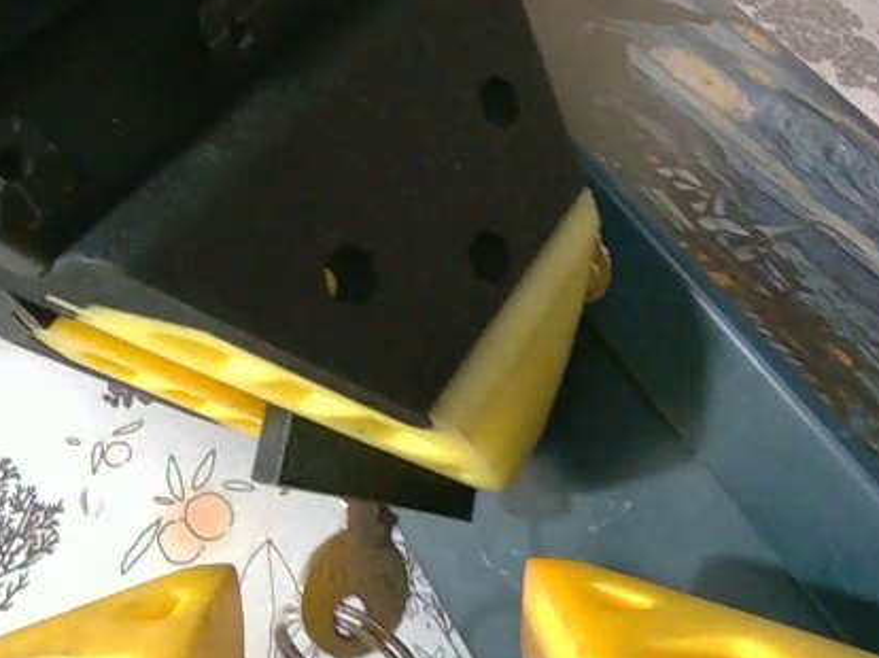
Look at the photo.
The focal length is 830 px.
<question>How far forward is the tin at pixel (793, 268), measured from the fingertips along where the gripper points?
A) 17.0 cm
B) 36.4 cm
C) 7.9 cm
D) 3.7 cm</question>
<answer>D)</answer>
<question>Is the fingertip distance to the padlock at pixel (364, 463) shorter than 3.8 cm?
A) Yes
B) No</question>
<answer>A)</answer>
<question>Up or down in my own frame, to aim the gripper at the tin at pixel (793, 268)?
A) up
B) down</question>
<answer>A)</answer>
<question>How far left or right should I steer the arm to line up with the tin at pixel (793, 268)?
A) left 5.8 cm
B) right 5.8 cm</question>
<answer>B)</answer>
